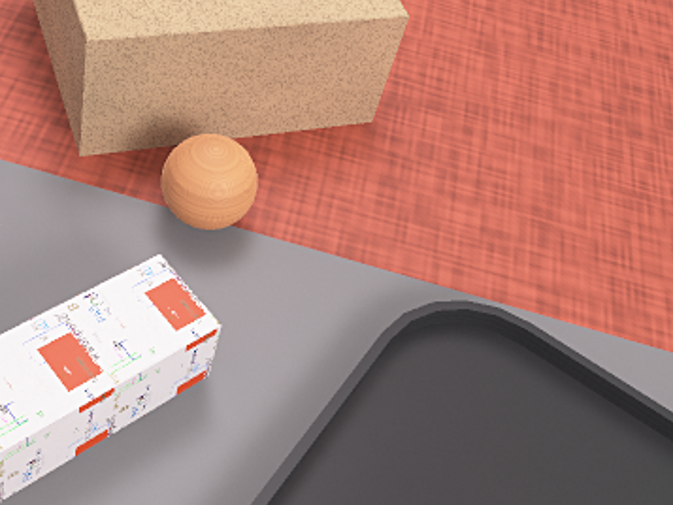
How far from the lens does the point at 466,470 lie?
45.1 cm

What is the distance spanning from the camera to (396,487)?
17.25 inches

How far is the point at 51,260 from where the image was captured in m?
0.472

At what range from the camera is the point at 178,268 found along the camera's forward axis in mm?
486

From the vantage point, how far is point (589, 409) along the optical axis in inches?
19.15

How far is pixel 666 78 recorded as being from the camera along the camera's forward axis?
672 mm

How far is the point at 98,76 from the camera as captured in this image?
476 millimetres

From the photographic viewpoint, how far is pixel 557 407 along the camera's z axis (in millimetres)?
483

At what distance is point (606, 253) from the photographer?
559mm
